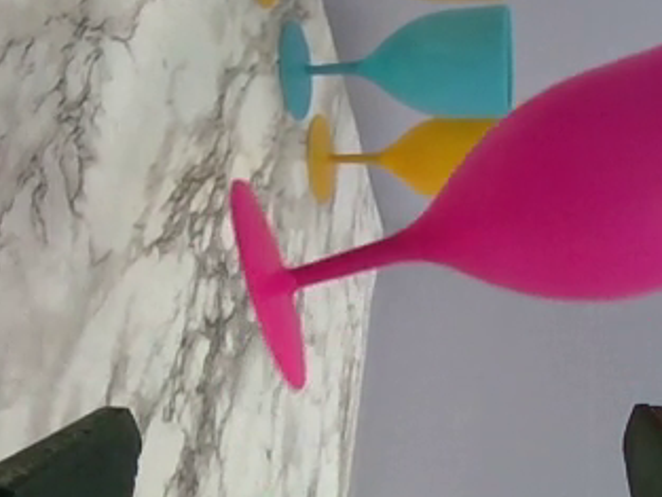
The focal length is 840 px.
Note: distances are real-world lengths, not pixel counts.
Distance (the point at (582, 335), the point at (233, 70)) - 0.501 m
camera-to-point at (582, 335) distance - 0.865 m
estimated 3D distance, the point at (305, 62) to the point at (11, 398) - 0.417 m
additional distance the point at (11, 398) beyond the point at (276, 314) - 0.063 m
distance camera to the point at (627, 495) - 0.746 m
